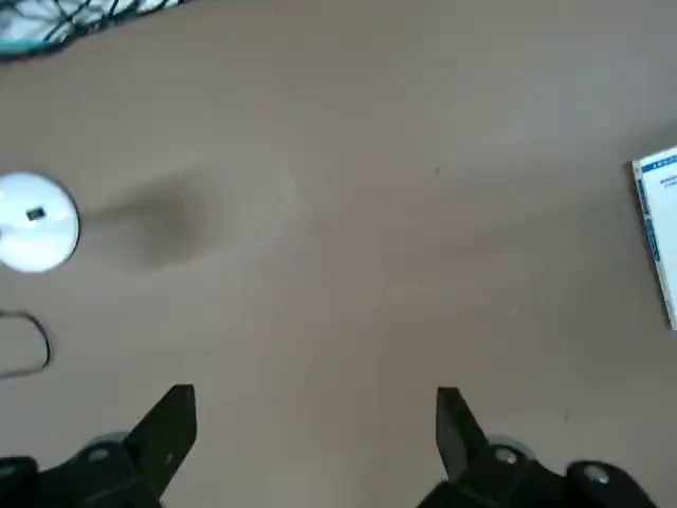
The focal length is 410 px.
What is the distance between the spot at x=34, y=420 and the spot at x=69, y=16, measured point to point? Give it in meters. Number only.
0.596
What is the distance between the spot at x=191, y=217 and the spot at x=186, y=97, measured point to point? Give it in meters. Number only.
0.161
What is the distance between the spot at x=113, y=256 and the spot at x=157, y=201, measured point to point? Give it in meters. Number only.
0.106
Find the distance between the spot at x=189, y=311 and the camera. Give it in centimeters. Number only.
59.6
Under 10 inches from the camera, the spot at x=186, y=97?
No.
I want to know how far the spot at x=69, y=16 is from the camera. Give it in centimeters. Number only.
54.0
